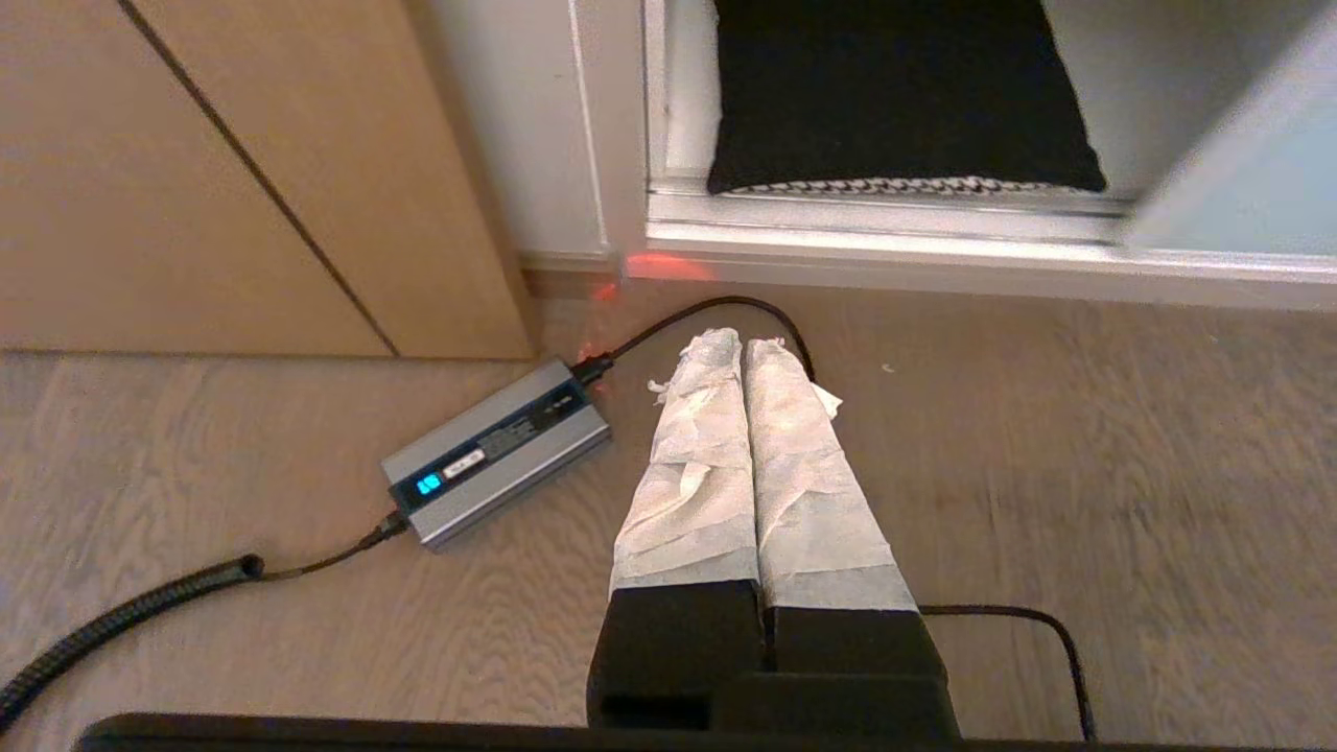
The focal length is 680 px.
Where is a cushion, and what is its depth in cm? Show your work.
Location: (897, 94)
Opposite edges: (721, 97), (1076, 97)
Size in the image = 1076 - 721 = 355 px
Real size ≈ 40.7 cm
Distance from the camera = focal length × real size / size in the image = 680 × 40.7 / 355 = 78.0 cm
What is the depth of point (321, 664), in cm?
66.7
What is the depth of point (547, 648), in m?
0.673
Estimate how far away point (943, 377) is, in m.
0.802
